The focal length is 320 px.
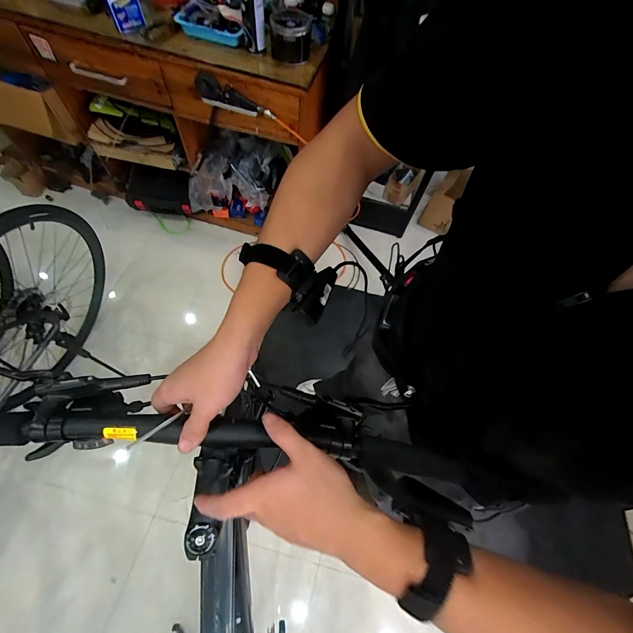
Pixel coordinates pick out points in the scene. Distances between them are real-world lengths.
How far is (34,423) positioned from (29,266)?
993mm

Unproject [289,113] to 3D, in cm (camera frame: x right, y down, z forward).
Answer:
(-8.9, -68.8, 106.5)

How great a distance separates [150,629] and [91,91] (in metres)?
1.885

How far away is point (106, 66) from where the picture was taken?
107.0 centimetres

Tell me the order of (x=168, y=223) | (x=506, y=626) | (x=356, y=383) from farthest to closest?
(x=168, y=223) → (x=356, y=383) → (x=506, y=626)

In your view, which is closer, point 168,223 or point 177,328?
point 177,328

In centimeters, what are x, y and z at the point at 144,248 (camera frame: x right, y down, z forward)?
(-86.8, -34.5, 161.8)

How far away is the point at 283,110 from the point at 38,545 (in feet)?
5.341

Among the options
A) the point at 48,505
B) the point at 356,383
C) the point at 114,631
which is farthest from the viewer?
the point at 48,505

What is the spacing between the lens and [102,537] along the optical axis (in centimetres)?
113.1

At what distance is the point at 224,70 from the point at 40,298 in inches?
38.33

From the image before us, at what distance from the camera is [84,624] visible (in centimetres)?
101.3

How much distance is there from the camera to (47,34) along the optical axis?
103.5 centimetres

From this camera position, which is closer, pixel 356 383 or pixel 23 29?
pixel 356 383

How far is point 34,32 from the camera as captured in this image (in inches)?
40.87

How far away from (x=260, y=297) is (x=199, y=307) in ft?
4.070

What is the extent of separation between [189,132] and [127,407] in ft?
4.382

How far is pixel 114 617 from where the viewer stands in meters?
1.035

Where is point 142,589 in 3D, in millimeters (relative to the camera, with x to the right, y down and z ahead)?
(-574, 904, 1077)

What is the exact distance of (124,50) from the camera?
1.044 metres

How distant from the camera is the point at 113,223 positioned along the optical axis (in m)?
1.739

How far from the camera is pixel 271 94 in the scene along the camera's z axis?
101.7 centimetres

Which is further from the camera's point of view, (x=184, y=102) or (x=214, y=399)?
(x=184, y=102)
